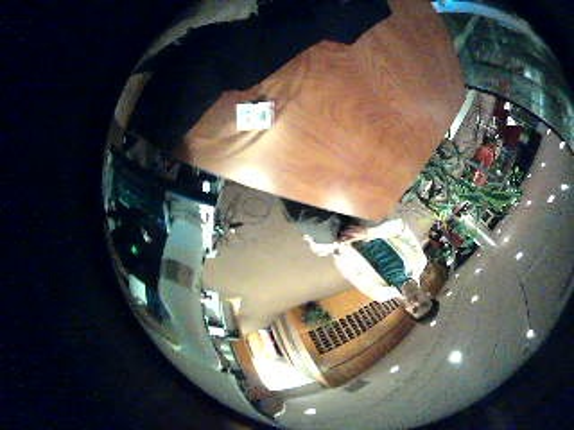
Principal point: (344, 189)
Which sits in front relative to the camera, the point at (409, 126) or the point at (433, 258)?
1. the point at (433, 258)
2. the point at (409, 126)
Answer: 2
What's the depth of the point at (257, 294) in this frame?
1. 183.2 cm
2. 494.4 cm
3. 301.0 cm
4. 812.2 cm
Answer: 1
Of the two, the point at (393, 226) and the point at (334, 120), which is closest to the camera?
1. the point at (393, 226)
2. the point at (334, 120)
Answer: 2
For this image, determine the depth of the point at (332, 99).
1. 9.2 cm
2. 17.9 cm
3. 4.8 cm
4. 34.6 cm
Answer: 2
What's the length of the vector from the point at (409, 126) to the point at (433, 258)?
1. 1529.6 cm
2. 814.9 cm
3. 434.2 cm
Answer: 2
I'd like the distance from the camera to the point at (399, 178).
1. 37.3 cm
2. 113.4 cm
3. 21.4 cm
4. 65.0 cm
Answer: 1
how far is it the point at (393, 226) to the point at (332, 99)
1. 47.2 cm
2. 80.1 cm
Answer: 2
